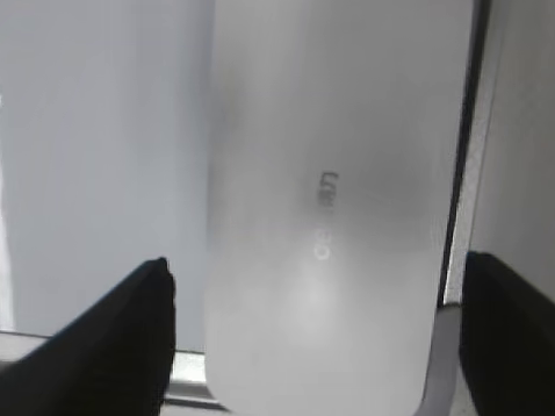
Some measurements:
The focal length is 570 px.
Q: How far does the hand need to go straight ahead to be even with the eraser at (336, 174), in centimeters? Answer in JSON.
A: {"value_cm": 3.5}
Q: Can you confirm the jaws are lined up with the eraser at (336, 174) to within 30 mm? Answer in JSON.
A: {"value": true}
